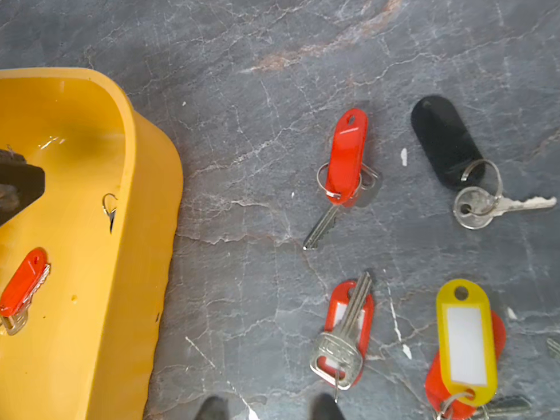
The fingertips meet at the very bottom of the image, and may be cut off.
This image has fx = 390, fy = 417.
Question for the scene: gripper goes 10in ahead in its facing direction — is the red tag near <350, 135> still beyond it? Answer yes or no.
no

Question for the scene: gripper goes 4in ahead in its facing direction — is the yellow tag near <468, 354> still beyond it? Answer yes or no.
no

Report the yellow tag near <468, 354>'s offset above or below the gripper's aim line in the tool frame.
Move 4.9cm down.

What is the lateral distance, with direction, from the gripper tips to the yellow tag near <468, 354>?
Probably 8.6cm to the right.

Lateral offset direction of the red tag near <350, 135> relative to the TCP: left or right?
I'd say right.

